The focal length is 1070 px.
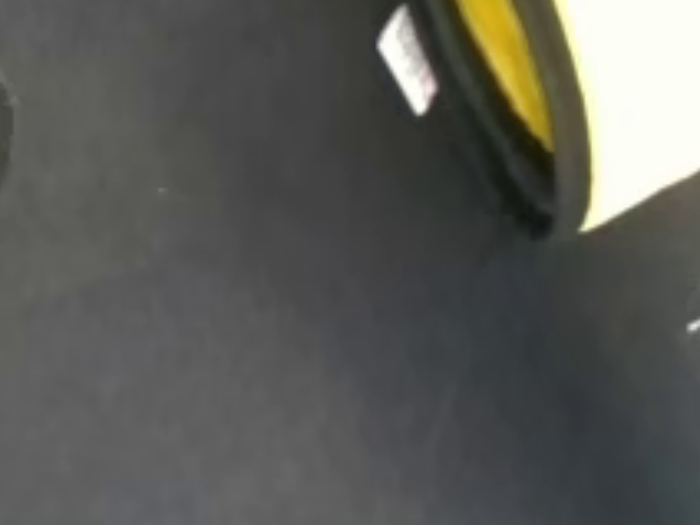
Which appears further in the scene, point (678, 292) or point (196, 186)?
point (678, 292)

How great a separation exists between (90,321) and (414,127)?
100mm

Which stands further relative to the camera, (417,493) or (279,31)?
(417,493)

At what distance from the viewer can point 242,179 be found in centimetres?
27.6

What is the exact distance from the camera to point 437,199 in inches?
11.57

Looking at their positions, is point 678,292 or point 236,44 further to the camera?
point 678,292

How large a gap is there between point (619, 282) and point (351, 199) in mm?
87

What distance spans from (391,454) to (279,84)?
0.367 feet

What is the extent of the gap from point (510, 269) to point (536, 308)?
15 mm

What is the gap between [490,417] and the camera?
31.7 cm

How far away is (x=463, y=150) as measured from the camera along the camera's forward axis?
0.293 m

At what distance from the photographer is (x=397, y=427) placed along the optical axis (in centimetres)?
30.9

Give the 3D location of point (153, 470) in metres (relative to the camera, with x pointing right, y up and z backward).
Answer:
(-0.054, -0.057, -0.291)

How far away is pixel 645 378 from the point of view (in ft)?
1.079

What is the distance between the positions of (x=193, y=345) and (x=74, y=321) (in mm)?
32

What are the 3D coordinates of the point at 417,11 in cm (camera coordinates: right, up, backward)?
(1.7, 6.6, -27.8)

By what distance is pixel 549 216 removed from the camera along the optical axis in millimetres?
303

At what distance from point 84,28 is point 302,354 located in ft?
0.344

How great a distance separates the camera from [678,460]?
341mm

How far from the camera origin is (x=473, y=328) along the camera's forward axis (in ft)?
1.010

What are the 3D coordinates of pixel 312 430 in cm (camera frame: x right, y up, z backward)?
(-1.1, -4.7, -30.1)
